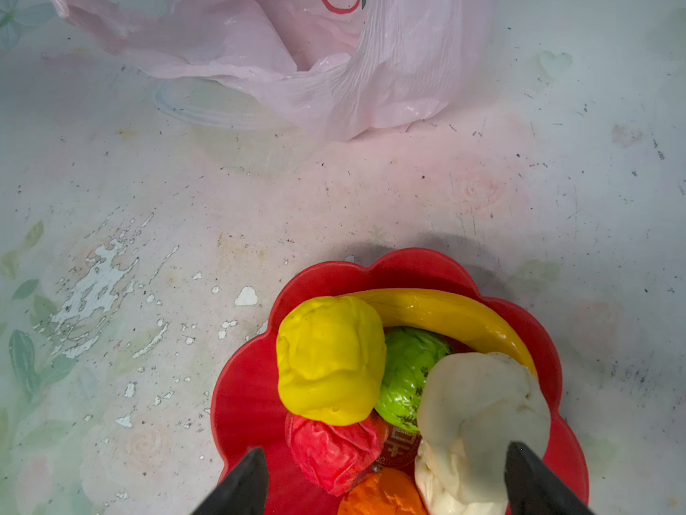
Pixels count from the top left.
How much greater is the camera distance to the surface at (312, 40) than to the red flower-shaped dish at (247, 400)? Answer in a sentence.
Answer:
From the camera, the surface at (312, 40) is more distant than the red flower-shaped dish at (247, 400) by 140 millimetres.
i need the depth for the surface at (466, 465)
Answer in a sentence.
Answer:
Along the camera's viewing axis, the surface at (466, 465) is 139 millimetres out.
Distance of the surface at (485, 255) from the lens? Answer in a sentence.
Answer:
Seen from the camera, the surface at (485, 255) lies at a depth of 279 millimetres.
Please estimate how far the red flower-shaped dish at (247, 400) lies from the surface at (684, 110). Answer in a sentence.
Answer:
The red flower-shaped dish at (247, 400) and the surface at (684, 110) sit about 478 millimetres from each other.
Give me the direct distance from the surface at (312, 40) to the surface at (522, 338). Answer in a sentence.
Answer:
Taking depth into account, the surface at (312, 40) and the surface at (522, 338) are 371 millimetres apart.
